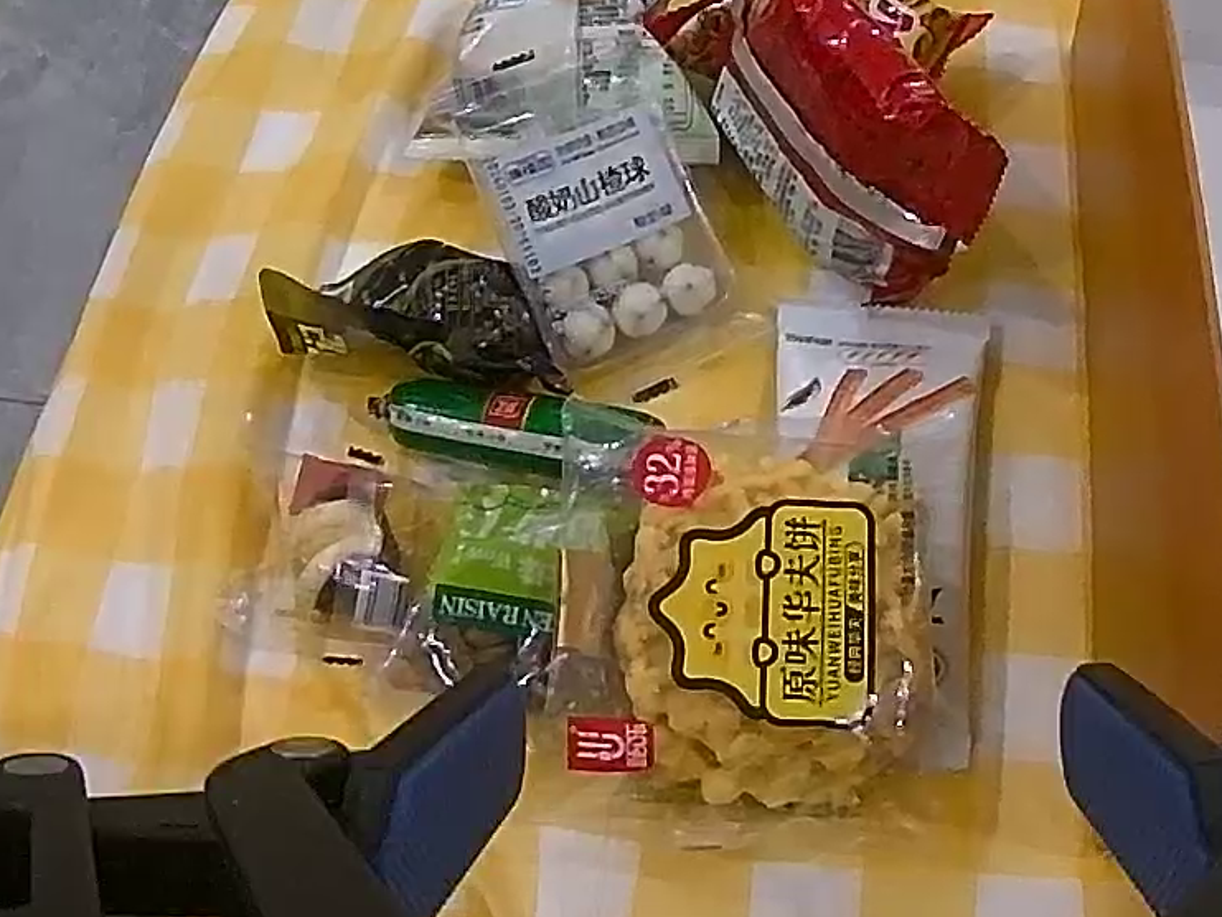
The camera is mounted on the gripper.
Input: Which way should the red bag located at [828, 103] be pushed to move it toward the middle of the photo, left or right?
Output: Left
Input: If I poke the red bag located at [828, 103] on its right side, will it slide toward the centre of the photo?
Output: Yes
